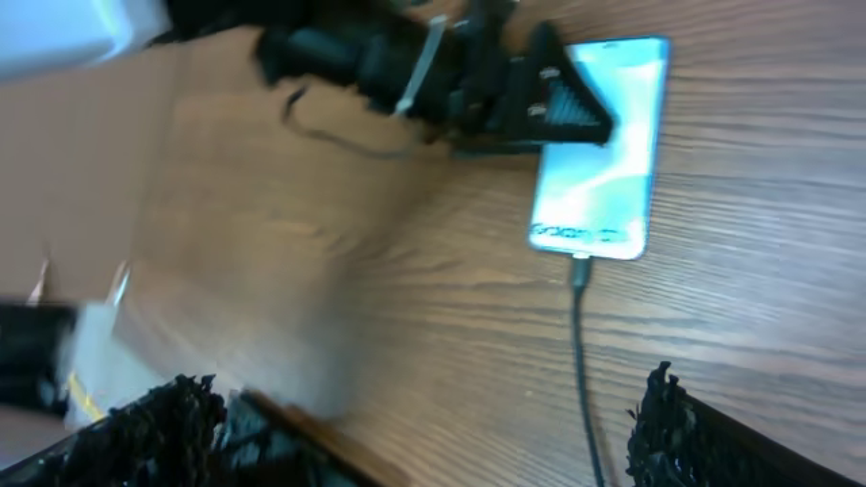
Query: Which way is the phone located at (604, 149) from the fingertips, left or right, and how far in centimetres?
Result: Right by 12.3 cm.
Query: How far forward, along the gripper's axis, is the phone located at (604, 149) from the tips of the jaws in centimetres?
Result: Roughly 23.9 cm.
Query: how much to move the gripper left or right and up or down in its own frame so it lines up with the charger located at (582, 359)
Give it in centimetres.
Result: Right by 10.5 cm; down by 12.8 cm.
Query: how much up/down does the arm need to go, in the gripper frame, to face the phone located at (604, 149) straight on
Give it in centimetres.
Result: Up by 0.2 cm.
